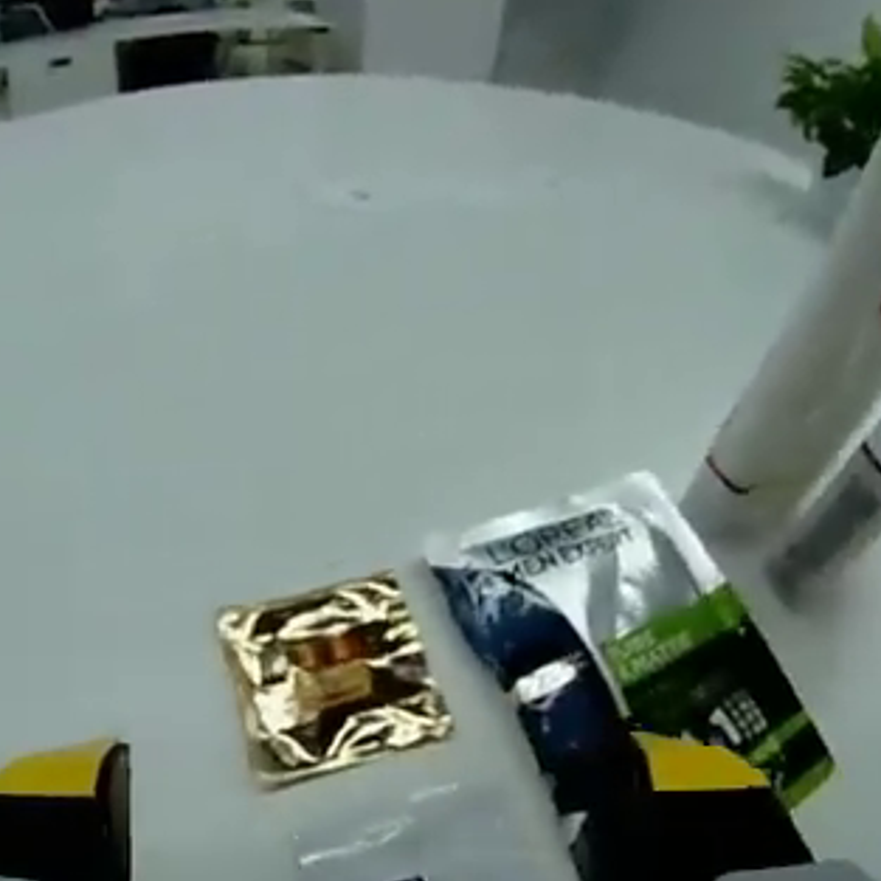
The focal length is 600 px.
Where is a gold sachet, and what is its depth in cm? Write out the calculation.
Location: (339, 693)
Edge pixels: (241, 699), (422, 655)
Apparent size = √((422 - 241)² + (699 - 655)²) = 186 px
Physical size ≈ 6.0 cm
Depth = focal length × physical size / apparent size = 600 × 6.0 / 186 = 19.4 cm
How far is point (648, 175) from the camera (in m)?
0.60
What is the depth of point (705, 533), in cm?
23.3
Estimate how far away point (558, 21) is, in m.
2.24
